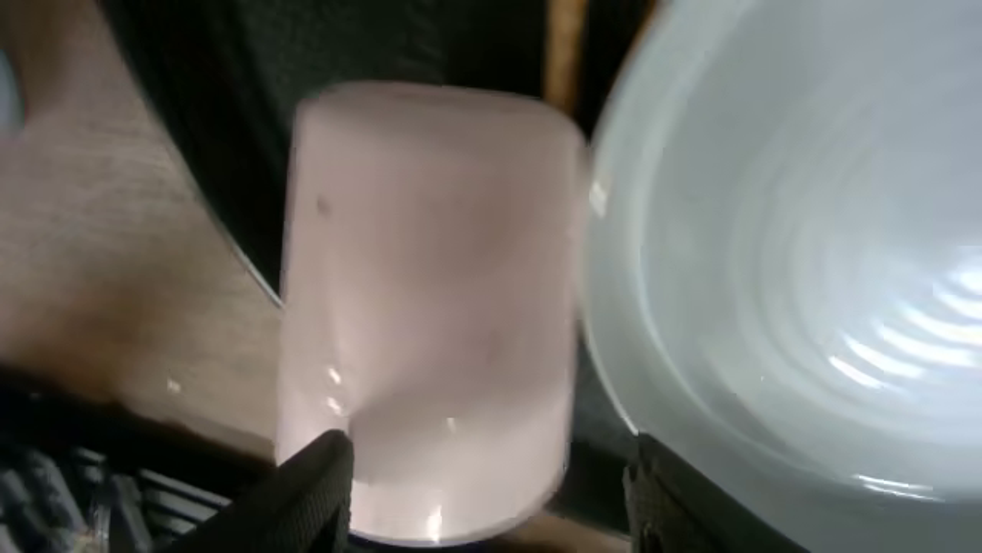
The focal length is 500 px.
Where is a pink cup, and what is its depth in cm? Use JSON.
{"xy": [430, 292], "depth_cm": 9.2}
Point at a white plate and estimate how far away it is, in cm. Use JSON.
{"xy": [798, 277], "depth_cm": 12.5}
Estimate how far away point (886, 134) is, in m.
0.107
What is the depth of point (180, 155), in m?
0.145
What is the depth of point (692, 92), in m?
0.114
